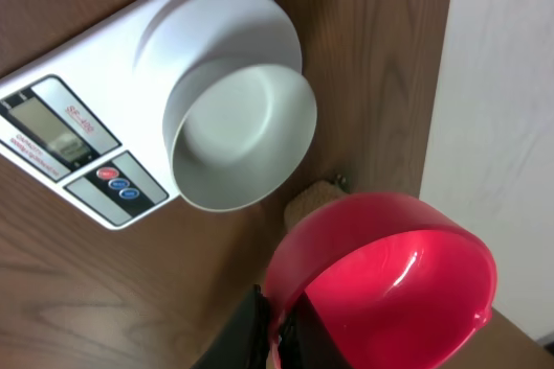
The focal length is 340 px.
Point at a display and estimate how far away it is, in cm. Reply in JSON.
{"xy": [30, 113], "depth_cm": 20.8}
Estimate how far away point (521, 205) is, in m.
0.535
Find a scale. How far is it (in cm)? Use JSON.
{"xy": [84, 115], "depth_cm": 22.5}
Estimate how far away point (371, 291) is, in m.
0.124
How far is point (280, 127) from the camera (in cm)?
29.0
